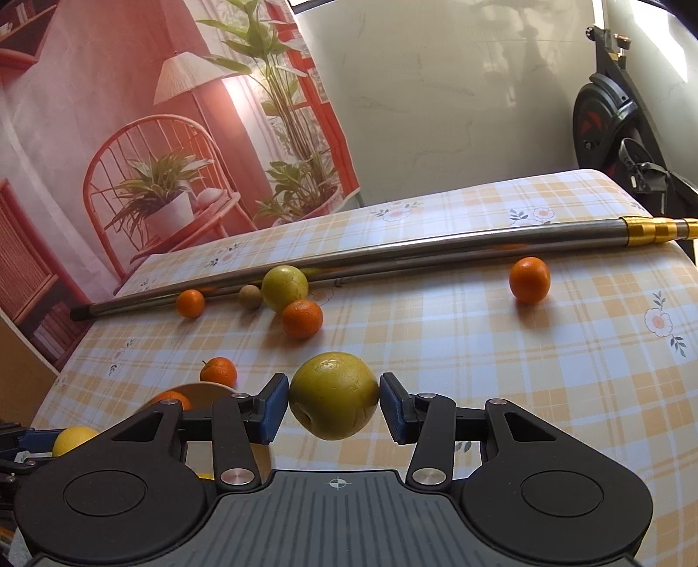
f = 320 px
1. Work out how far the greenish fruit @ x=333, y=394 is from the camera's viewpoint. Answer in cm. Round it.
13
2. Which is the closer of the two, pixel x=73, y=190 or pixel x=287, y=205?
pixel x=73, y=190
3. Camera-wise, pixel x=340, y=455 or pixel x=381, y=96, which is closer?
pixel x=340, y=455
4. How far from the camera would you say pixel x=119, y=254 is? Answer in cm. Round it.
70
